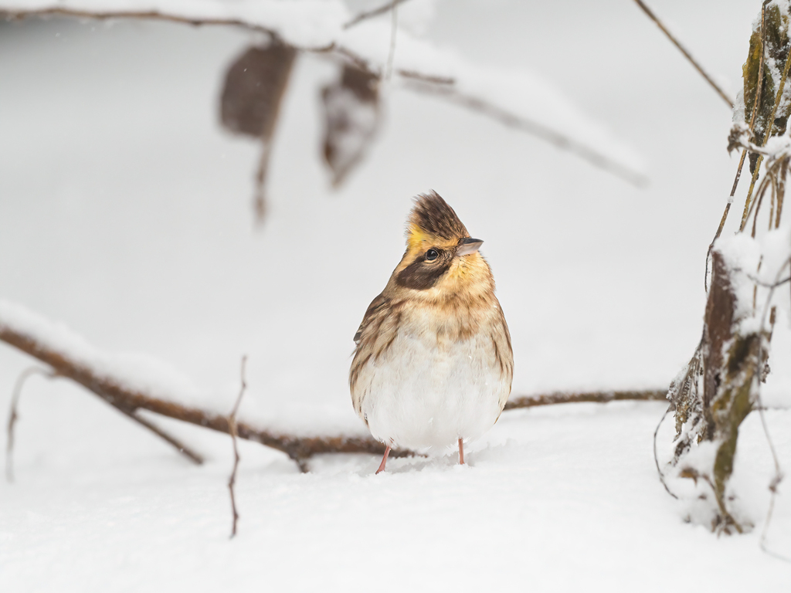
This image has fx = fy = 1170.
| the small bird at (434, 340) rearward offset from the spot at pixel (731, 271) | 129 millimetres |
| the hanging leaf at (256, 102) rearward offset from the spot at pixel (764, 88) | 117 millimetres |
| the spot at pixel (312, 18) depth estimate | 525 millimetres |
